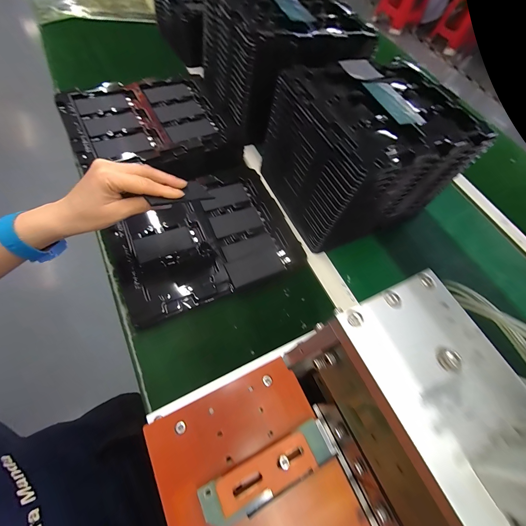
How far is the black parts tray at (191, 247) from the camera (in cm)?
42.9
